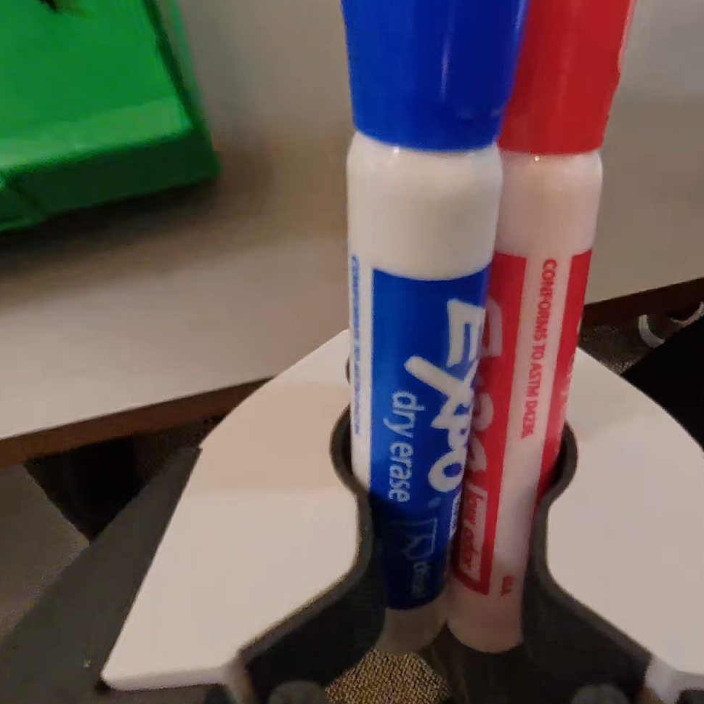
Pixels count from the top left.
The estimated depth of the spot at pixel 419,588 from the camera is 9.2 cm.
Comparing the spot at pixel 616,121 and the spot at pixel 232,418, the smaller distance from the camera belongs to the spot at pixel 232,418.
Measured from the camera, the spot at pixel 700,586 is 6.3 cm away.
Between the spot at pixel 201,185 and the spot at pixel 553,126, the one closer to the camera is the spot at pixel 553,126.
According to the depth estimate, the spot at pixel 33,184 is 21.5 cm from the camera.
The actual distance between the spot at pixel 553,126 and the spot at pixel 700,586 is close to 5.7 cm.
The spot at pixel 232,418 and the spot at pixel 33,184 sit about 14.9 cm from each other.
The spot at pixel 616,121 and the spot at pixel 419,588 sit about 23.1 cm from each other.
